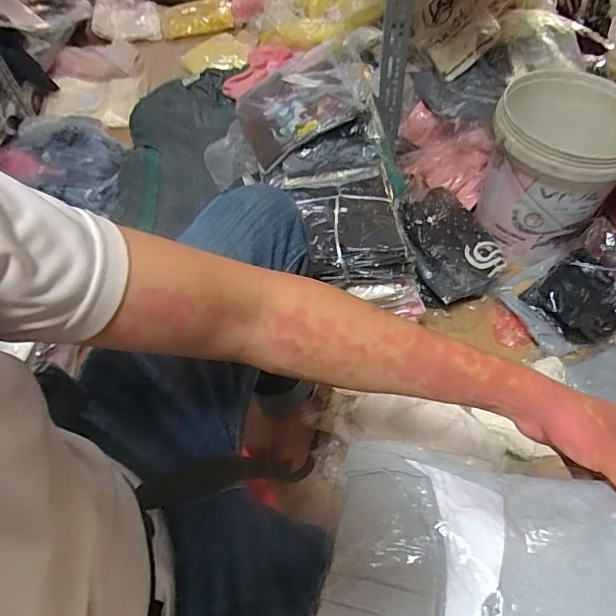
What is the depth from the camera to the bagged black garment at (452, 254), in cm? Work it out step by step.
Edges: (406, 198), (484, 294)
Actual size across the view ≈ 28.7 cm
Size in the image = √((484 − 406)² + (294 − 198)²) = 124 px
Focal length ≈ 460 px
Depth = focal length × actual size / size in the image = 460 × 28.7 / 124 = 106.5 cm
